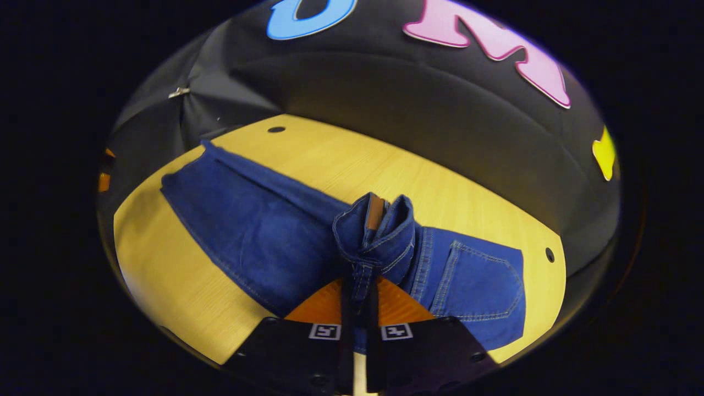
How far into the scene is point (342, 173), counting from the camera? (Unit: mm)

312 mm or so.

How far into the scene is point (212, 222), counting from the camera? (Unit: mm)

191 mm or so.

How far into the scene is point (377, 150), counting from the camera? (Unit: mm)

386 mm or so.

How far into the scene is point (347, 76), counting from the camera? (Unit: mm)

298 mm or so.

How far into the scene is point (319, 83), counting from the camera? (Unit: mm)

343 mm or so.

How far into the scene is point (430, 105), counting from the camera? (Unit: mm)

278 mm or so.

